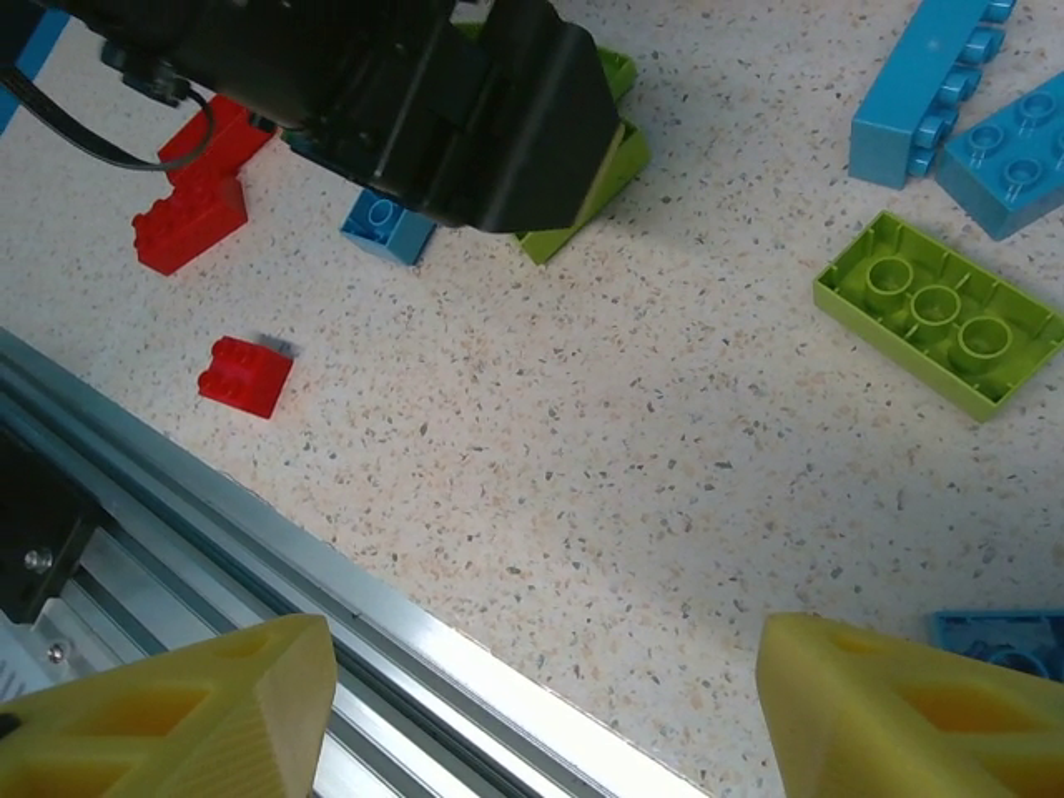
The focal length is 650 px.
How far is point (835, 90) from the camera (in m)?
0.246
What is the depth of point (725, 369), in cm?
23.3
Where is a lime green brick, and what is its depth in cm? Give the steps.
Position in the image: (948, 320)
Edges: (850, 247), (1030, 375)
Apparent size = sqrt((1030 - 850)^2 + (375 - 247)^2) = 221 px
True size: about 6.2 cm
Depth = focal length * true size / apparent size = 650 * 6.2 / 221 = 18.2 cm
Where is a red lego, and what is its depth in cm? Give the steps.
Position in the image: (245, 378)
Edges: (212, 363), (280, 390)
Apparent size = sqrt((280 - 212)^2 + (390 - 363)^2) = 73 px
True size: about 3.4 cm
Depth = focal length * true size / apparent size = 650 * 3.4 / 73 = 30.3 cm
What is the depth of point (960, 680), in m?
0.070
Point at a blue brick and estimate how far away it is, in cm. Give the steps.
Position in the image: (906, 115)
Edges: (887, 61), (959, 103)
Apparent size = sqrt((959 - 887)^2 + (103 - 61)^2) = 83 px
True size: about 2.6 cm
Depth = focal length * true size / apparent size = 650 * 2.6 / 83 = 20.4 cm
